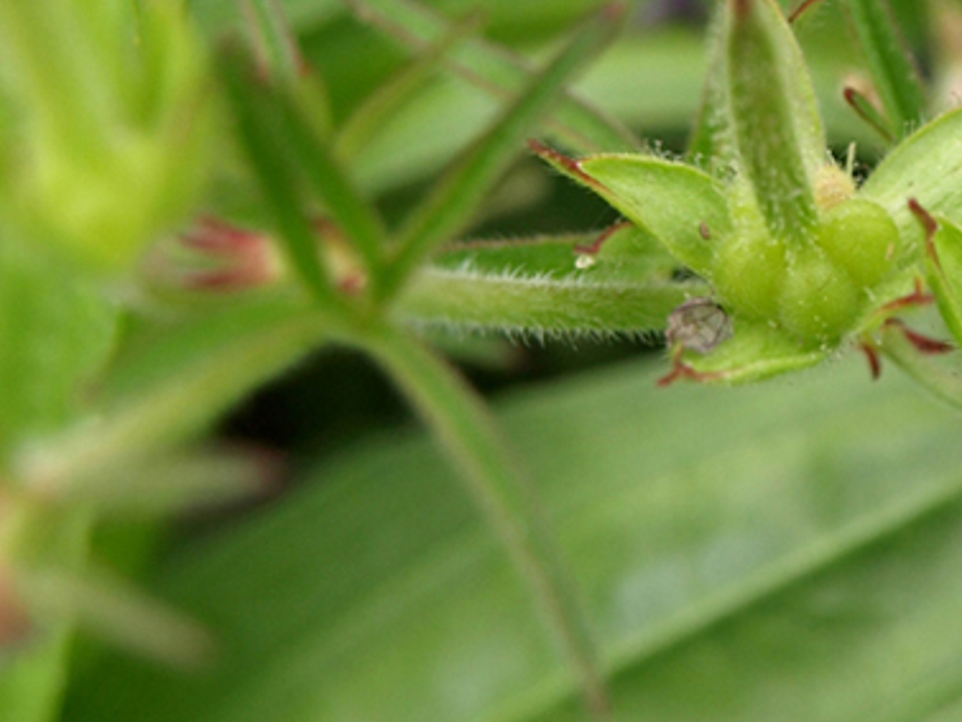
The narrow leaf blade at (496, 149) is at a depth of 79 mm.
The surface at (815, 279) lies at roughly 78 mm from the camera.
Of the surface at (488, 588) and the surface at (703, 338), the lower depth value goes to the surface at (703, 338).
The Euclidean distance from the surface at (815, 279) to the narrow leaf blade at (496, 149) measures 10 mm.
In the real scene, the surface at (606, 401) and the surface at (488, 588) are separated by 10 mm, point to point.
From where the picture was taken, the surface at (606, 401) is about 116 mm away.
